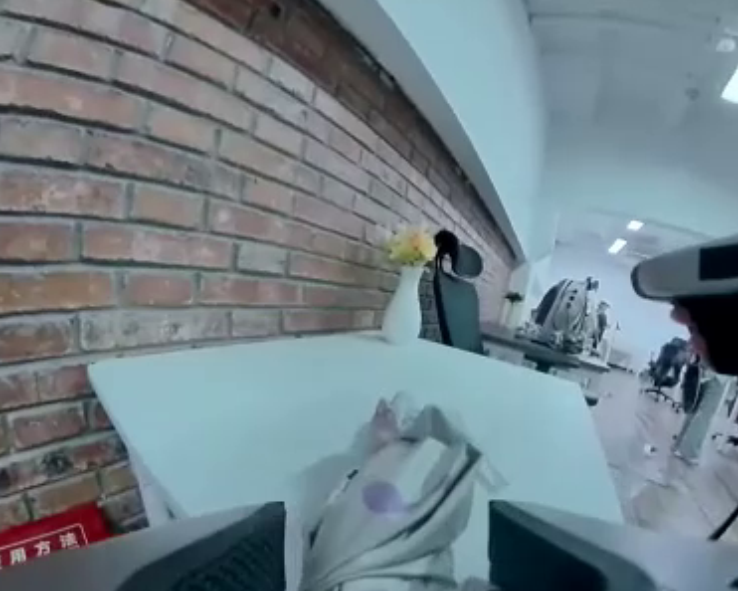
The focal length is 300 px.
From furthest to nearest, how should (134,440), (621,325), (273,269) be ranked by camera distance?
(621,325) > (273,269) > (134,440)

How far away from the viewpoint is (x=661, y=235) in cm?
367.3

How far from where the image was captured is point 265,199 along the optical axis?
55.6 centimetres

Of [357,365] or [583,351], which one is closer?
[357,365]

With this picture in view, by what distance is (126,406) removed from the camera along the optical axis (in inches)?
10.08

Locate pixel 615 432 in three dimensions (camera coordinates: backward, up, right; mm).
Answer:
(-2249, -1282, 2499)

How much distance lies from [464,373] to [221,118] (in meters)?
0.655

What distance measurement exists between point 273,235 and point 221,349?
0.770 ft

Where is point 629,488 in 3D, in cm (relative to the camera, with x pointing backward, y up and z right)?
(-137.7, -126.9, 183.9)

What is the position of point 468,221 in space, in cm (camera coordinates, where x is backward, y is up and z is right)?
(-154.3, 39.7, 51.2)

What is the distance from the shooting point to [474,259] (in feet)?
4.114

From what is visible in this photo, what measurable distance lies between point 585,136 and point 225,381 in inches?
158.82

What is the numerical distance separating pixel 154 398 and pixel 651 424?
4.476 m

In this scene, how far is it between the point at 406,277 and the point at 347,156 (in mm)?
332

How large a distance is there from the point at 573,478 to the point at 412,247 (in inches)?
22.85

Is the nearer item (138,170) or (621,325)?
(138,170)

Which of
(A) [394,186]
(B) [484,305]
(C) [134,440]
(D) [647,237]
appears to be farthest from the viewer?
(D) [647,237]

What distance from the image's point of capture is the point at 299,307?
0.667 metres

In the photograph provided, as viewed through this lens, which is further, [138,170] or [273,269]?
[273,269]

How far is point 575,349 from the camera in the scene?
126.0cm

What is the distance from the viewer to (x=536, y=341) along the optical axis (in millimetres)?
1527

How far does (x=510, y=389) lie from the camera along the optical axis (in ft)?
1.777

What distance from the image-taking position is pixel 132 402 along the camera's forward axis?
0.266m
